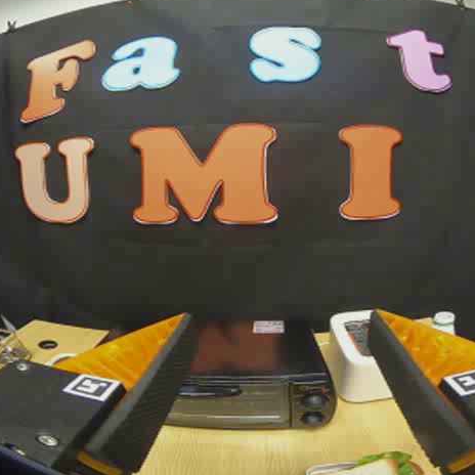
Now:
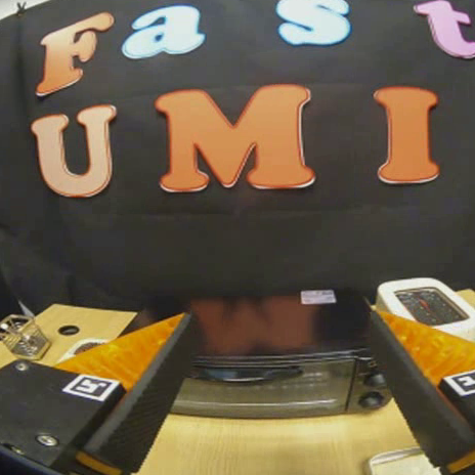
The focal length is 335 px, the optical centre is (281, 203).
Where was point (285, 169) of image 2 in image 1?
[249, 206]
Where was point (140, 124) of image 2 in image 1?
[116, 157]
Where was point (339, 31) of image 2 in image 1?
[309, 67]
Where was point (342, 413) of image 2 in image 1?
[288, 427]
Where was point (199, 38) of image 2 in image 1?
[174, 73]
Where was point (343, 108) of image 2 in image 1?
[308, 146]
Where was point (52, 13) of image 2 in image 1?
[39, 37]
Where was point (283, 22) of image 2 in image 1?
[255, 57]
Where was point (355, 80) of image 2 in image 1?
[322, 118]
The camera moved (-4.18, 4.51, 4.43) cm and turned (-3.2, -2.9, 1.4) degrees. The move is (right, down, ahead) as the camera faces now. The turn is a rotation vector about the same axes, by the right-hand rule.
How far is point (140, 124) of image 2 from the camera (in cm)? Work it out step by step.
In image 1: (116, 157)
Lens distortion: too large to triangulate
Depth ≈ 71.6 cm
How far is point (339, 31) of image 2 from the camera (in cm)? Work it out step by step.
In image 1: (309, 67)
Lens distortion: too large to triangulate
Depth ≈ 69.3 cm
